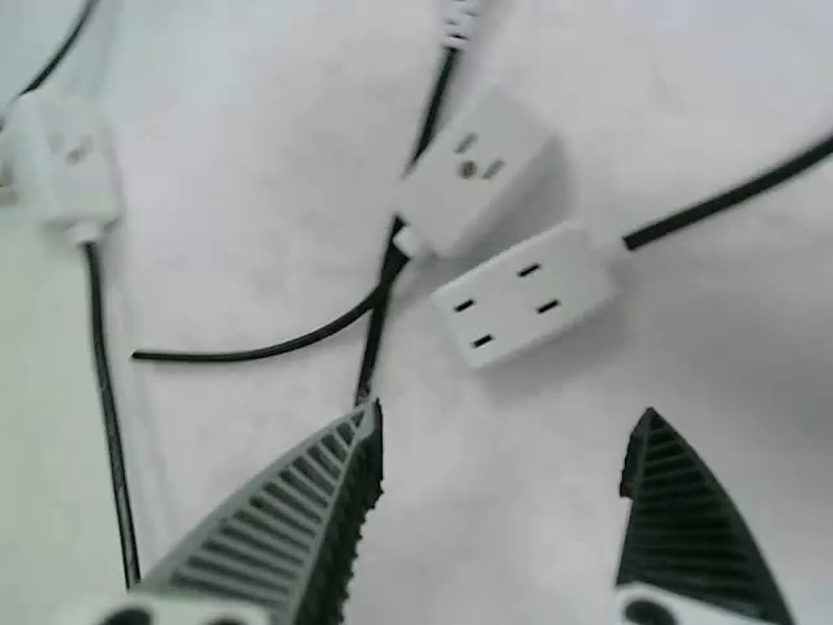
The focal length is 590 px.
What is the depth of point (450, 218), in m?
0.174
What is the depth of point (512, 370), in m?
0.186
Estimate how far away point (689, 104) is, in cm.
16.6
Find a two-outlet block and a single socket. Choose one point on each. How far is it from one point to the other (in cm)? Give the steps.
Two-outlet block: pixel (521, 296), depth ≈ 16.8 cm
Single socket: pixel (475, 169), depth ≈ 17.0 cm
Offset across the image ≈ 3.9 cm
Depth offset = 17.0 - 16.8 = 0.2 cm
Distance = √(offset across the image² + depth offset²) = √(3.9² + 0.2²) = 3.9 cm
